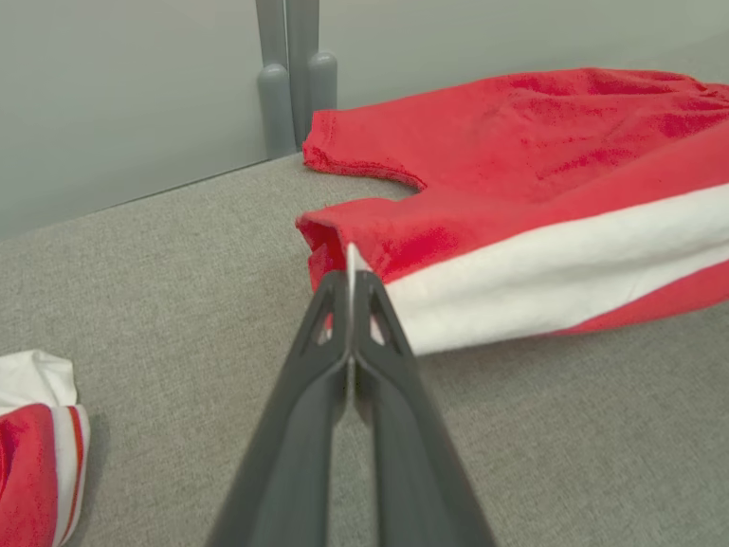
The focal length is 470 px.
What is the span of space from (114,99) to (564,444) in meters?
0.532

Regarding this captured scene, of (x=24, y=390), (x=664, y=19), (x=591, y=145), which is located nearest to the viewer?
(x=24, y=390)

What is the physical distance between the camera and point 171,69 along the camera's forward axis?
492 millimetres

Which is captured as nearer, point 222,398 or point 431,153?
point 222,398

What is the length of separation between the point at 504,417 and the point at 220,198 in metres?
0.216

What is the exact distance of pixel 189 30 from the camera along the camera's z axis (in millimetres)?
468

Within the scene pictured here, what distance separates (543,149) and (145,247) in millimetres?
277

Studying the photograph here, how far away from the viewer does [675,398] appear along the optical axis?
25.0 centimetres

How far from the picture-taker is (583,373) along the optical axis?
252 mm

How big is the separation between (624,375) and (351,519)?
161 mm

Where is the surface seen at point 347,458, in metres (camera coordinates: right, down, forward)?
(-0.008, 0.084, 0.211)

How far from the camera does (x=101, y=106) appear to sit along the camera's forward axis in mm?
489

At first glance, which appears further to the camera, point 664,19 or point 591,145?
point 664,19

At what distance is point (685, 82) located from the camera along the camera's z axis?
1.253 ft

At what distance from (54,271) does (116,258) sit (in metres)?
0.036

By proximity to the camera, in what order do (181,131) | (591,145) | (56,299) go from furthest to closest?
(181,131), (591,145), (56,299)

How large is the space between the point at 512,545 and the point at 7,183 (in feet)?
2.009

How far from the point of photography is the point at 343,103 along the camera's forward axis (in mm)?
648

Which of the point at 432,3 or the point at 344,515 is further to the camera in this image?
the point at 432,3

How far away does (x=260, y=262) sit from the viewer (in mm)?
271

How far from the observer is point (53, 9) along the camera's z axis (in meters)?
0.392

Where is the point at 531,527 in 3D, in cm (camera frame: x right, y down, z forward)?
(7.5, 11.5, 21.3)

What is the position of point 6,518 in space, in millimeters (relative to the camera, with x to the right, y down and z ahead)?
(-132, 91, 159)
